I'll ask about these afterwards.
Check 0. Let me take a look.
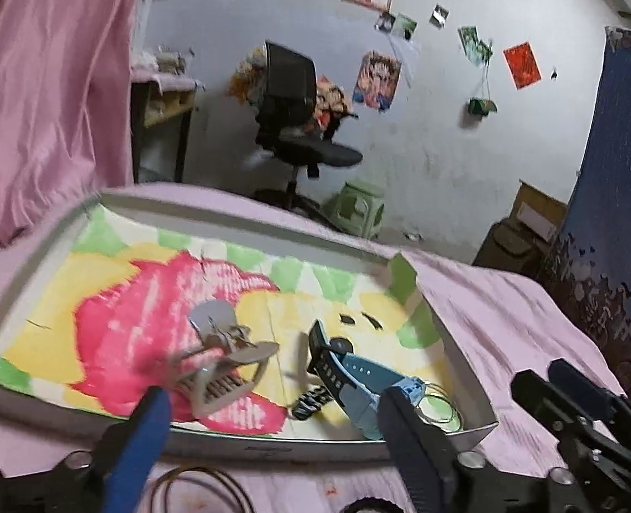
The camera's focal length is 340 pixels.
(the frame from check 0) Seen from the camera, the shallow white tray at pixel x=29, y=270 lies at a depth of 17.7 centimeters.
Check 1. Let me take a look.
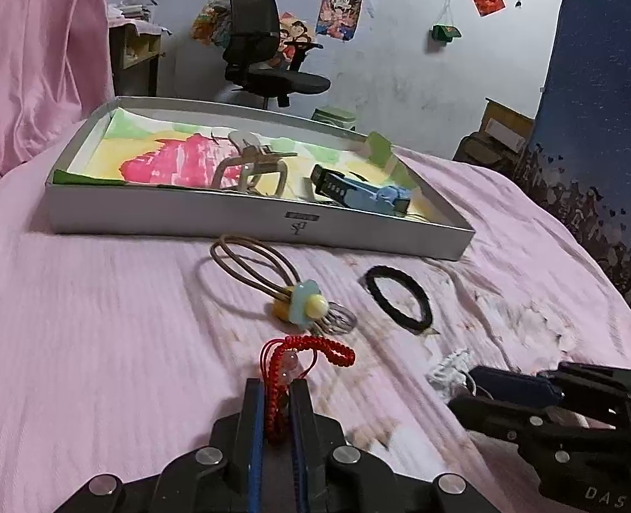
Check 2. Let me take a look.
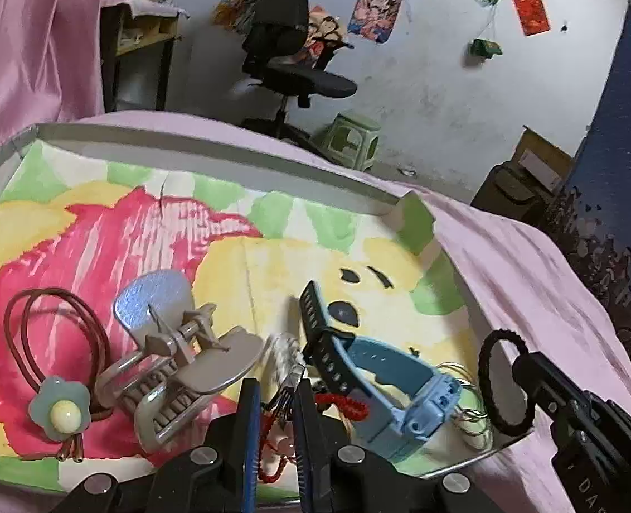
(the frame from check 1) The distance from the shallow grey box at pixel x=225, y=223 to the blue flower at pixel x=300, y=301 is 8.2 centimeters.
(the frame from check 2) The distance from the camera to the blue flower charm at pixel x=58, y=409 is 8.0 centimeters.
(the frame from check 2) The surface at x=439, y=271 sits 27.6 centimeters from the camera.
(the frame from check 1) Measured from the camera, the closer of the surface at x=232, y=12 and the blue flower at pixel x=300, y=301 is the blue flower at pixel x=300, y=301.
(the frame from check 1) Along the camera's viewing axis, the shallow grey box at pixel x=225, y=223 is 20.9 centimeters out.
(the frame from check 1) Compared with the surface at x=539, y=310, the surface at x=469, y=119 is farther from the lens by 217.5 centimeters.
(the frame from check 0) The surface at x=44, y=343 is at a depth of 16.1 centimeters.
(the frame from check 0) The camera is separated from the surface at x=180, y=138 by 180.2 centimeters.
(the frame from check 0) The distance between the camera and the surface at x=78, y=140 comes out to 67.1 centimeters.
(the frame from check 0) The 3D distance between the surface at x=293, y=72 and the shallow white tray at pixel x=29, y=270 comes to 177.3 centimeters.
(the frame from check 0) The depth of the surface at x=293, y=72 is 164.6 centimeters.
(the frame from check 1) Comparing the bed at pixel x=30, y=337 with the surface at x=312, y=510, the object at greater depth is the bed at pixel x=30, y=337.
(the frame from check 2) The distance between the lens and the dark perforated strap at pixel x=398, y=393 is 17.6 centimeters.
